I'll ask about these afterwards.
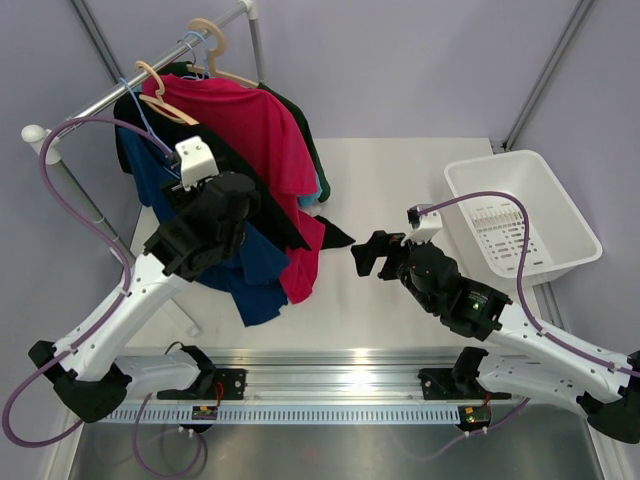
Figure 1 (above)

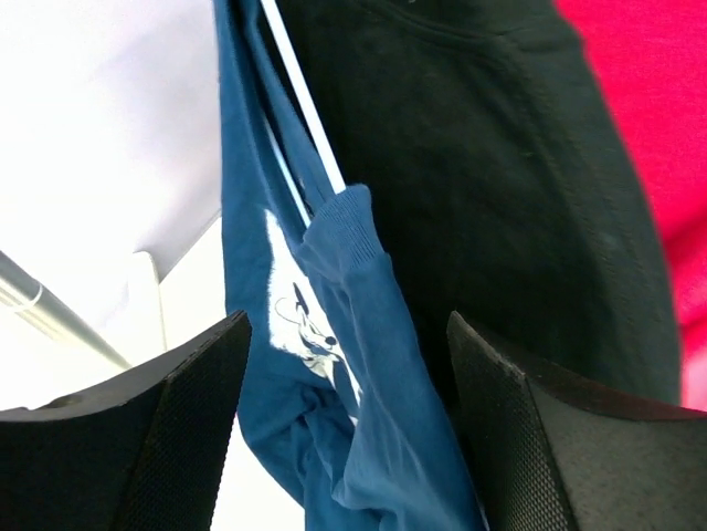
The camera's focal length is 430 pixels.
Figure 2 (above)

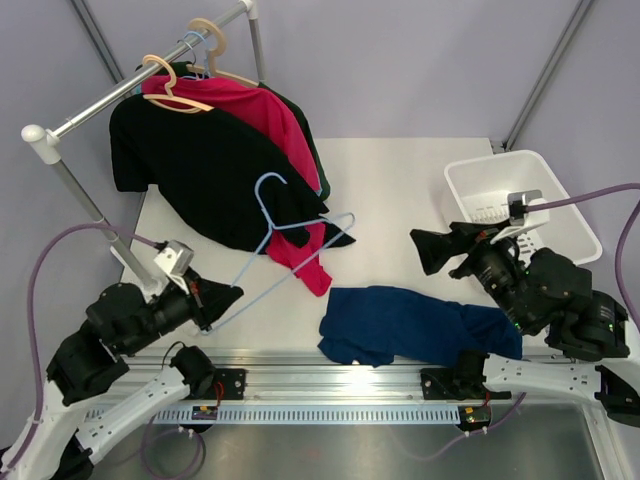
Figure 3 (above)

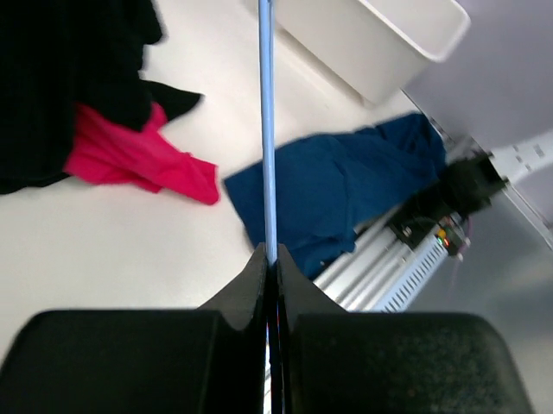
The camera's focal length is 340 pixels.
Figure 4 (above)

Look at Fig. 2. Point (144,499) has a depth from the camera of 77 millimetres.
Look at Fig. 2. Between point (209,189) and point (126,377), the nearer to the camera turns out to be point (126,377).
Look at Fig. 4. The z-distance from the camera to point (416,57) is 563 millimetres.
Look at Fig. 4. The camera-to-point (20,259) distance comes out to 362 millimetres.
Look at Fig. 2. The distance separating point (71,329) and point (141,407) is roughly 280 millimetres.
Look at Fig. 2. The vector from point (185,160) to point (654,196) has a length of 509 millimetres.
